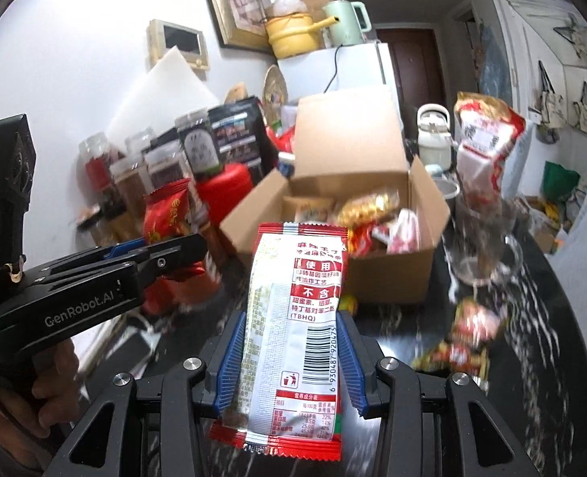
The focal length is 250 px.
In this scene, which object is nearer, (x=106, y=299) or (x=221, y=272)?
(x=106, y=299)

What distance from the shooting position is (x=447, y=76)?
2.513 metres

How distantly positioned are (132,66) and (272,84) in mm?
446

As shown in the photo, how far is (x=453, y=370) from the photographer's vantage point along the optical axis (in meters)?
0.168

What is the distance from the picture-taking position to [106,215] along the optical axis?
34.3 cm

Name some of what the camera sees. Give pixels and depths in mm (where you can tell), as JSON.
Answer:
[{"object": "glass", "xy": [481, 240]}, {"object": "white-and-red snack packet", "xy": [291, 338], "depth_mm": 110}, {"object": "open cardboard box", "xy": [389, 266], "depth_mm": 250}]

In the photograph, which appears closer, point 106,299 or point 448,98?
point 106,299

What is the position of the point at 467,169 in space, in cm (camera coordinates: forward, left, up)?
(35.5, -31.5, 12.8)

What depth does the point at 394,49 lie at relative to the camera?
2.674 metres

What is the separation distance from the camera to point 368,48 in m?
0.805

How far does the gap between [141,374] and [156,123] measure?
19.61 inches

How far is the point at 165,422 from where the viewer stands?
0.046m

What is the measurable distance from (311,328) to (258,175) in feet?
1.437

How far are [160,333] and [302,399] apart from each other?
323mm

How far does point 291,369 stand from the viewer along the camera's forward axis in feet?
0.327

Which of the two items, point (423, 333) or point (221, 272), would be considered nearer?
point (423, 333)

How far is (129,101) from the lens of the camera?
38.5 centimetres

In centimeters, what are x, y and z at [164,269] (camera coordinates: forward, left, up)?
(12.3, 7.2, -1.7)
